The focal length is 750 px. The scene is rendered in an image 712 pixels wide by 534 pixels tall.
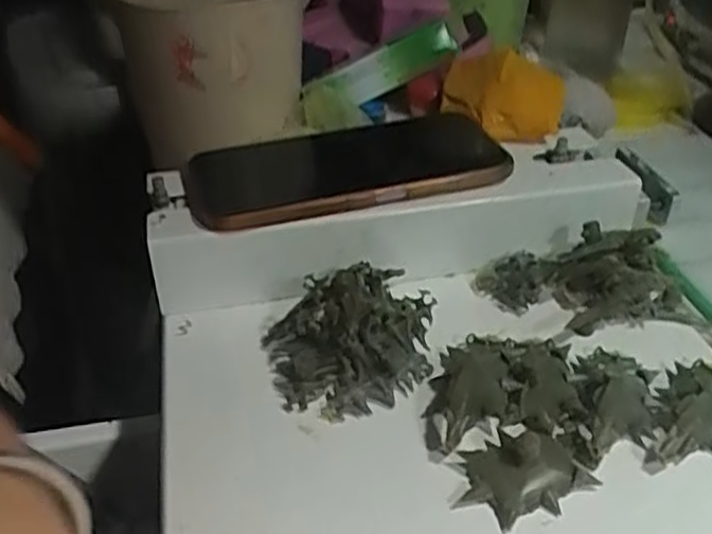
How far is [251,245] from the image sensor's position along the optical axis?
1.208 feet

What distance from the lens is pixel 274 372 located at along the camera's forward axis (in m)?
0.344

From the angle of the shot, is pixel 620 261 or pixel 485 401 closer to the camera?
pixel 485 401

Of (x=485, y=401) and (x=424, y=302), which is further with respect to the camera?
(x=424, y=302)

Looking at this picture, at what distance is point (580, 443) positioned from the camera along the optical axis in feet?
0.983

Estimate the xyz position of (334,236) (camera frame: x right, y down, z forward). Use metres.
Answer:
(-0.011, -0.015, 0.377)

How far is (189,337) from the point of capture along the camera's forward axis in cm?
37.5

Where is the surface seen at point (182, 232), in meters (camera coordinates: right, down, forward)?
(-0.083, -0.016, 0.359)

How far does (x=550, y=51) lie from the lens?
0.655 meters

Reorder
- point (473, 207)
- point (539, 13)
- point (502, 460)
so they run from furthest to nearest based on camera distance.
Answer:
point (539, 13) → point (473, 207) → point (502, 460)

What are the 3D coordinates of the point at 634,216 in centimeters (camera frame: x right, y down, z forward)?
(15.1, -2.7, 40.9)

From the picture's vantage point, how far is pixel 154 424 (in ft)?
1.208

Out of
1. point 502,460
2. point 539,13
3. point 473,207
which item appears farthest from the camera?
point 539,13

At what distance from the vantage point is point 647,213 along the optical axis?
41.9 centimetres

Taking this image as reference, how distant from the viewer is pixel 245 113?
53.5cm

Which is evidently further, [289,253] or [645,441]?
[289,253]

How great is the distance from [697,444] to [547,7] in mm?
440

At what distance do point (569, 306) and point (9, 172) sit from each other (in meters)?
0.538

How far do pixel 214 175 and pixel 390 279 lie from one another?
13.5 centimetres

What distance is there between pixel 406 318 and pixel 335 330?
34 mm

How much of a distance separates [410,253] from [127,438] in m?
0.168

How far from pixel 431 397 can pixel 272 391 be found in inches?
2.76

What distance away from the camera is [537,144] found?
0.429m
